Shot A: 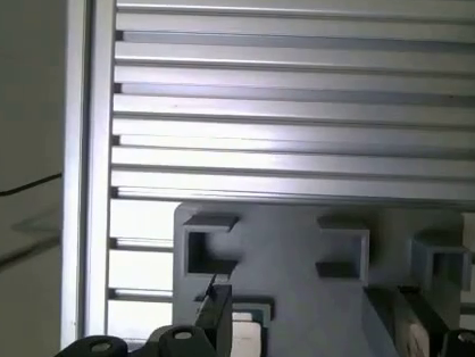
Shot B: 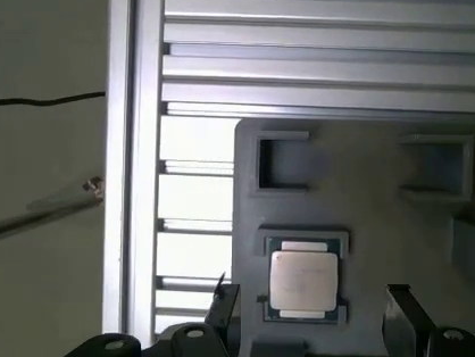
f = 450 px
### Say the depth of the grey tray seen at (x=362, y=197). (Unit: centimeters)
I'd say 28.8 centimetres.

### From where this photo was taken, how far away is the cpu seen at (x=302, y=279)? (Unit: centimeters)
Around 28.2 centimetres.

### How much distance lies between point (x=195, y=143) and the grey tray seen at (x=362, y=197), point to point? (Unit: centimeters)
Roughly 11.7 centimetres.

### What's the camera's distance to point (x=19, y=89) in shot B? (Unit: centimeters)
Roughly 119.4 centimetres from the viewpoint.

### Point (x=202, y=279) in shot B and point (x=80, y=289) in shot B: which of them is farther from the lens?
Point (x=80, y=289) in shot B.

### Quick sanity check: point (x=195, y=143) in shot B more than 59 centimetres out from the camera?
No.

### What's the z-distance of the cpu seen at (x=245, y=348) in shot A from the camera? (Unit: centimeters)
Close to 33.2 centimetres.

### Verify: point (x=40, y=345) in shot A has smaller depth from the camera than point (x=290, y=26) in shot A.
No.

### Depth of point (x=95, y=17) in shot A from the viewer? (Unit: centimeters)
That's 34.9 centimetres.

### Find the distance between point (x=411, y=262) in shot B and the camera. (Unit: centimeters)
Approximately 28.8 centimetres.

